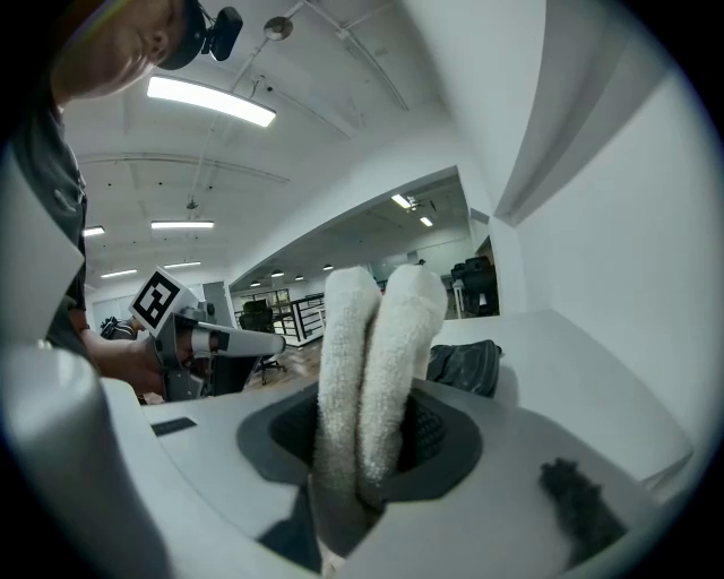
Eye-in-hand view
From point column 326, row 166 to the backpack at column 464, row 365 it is 3.12 meters.
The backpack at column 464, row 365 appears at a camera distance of 0.38 meters.
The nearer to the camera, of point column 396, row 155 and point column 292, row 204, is point column 396, row 155.
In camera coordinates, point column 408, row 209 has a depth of 4.36 meters.
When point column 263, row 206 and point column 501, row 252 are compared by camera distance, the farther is point column 263, row 206.
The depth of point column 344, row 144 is 2.11 meters.
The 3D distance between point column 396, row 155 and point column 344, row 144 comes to 0.97 meters.
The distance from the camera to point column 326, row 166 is 2.37 meters.
